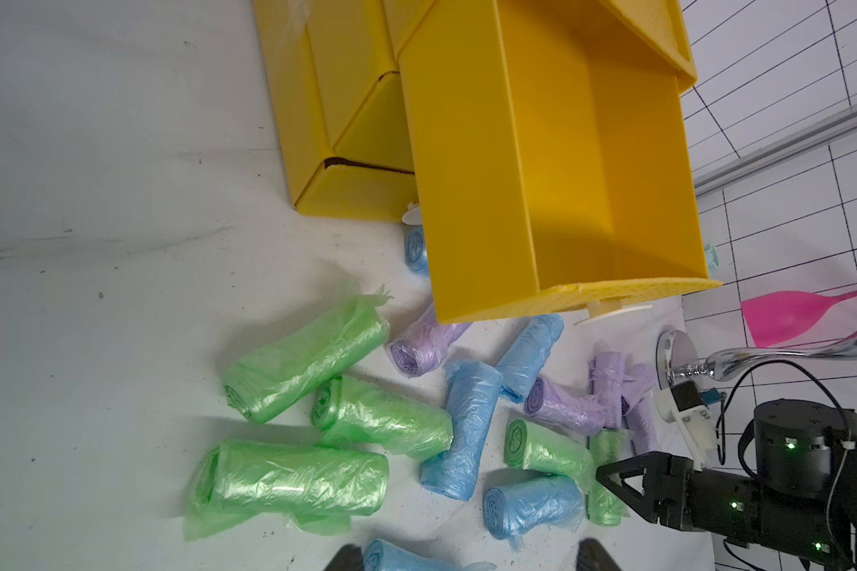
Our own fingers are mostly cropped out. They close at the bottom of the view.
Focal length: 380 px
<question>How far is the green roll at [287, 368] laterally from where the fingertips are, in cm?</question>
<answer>left 10.5 centimeters</answer>
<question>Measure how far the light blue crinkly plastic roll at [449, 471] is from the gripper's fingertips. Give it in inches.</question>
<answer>8.3 inches</answer>
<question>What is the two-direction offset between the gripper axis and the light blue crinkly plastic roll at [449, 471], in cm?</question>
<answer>left 0.8 centimeters, then down 13.5 centimeters</answer>
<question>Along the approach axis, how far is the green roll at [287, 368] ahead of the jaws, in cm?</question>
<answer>13.7 centimeters</answer>
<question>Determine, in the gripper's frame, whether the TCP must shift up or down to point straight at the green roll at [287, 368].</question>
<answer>down</answer>
